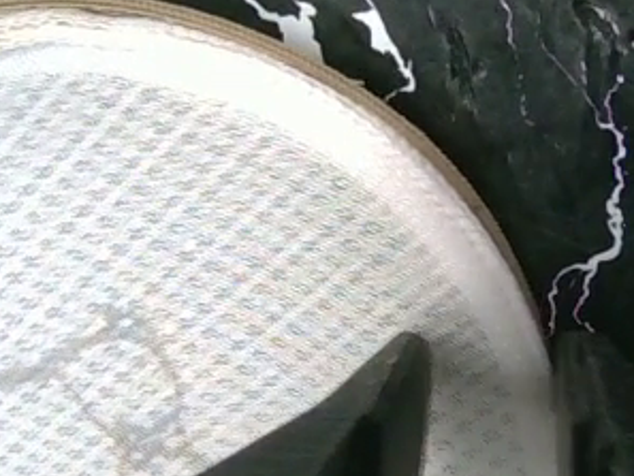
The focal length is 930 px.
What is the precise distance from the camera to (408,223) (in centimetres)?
13.9

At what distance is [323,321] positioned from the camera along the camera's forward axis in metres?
0.153

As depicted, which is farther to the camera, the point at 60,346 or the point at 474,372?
the point at 60,346

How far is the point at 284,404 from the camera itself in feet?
0.535

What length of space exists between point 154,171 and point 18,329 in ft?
0.143

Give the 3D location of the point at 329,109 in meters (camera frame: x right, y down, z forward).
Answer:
(0.002, -0.019, 0.138)

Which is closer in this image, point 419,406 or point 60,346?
point 419,406

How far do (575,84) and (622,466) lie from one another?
64mm

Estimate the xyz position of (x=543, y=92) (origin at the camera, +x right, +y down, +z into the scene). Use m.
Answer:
(0.033, -0.021, 0.132)

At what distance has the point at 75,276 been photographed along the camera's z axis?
0.547ft

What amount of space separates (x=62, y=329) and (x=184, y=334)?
0.074 ft

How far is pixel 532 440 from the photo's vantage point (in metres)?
0.145

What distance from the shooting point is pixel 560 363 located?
13.2 cm

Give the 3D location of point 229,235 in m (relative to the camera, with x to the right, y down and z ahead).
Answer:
(-0.013, 0.000, 0.153)

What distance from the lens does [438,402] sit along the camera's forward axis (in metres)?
0.150

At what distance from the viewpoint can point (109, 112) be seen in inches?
5.92

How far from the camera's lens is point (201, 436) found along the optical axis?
0.565 feet

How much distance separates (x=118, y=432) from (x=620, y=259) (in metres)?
0.096

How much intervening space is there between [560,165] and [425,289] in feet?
0.092

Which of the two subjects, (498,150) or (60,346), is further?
(60,346)

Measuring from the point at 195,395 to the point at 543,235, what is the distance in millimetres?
68
